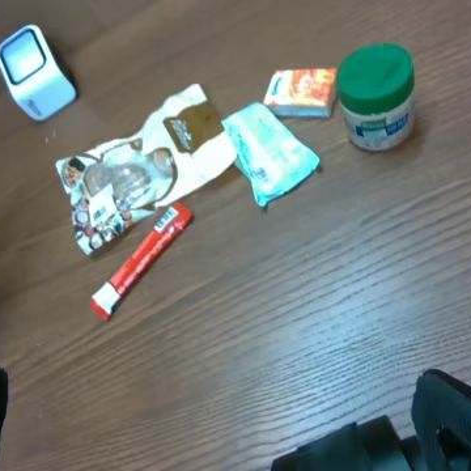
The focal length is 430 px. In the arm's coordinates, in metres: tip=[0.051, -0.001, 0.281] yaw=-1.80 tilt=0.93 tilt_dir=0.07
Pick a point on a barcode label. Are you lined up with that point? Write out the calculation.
Barcode label: at (170, 213)
Where the gripper would land, going straight down: (349, 423)
Offset right in the picture ≈ -0.174 m
Offset up in the picture ≈ 0.227 m
Picture right, in the arm's axes = (cos(yaw), sin(yaw)) = (cos(-1.80), sin(-1.80)) = (-0.227, -0.974)
Picture up, in the arm's axes = (-sin(yaw), cos(yaw)) = (0.974, -0.227)
Move = offset right * picture right + offset up * picture up = -0.174 * (-0.227, -0.974) + 0.227 * (0.974, -0.227) = (0.261, 0.118) m
Goal = tip + move = (0.051, -0.001) + (0.261, 0.118) = (0.312, 0.117) m
Length of the move = sqrt(0.261^2 + 0.118^2) = 0.286 m
Lined up (within 0.02 m)? 0.286 >= 0.02, so no
